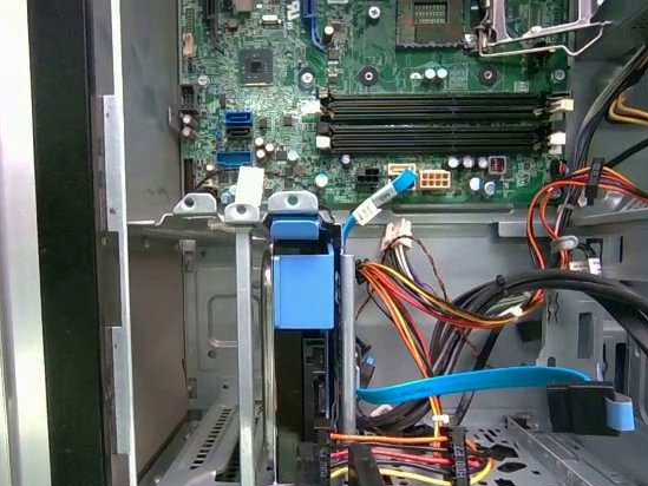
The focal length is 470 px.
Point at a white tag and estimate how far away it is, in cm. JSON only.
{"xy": [249, 188], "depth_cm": 24.5}
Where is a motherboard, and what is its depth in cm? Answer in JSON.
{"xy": [339, 94], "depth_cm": 29.4}
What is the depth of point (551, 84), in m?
0.292
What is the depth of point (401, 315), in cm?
25.5
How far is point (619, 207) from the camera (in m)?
0.262
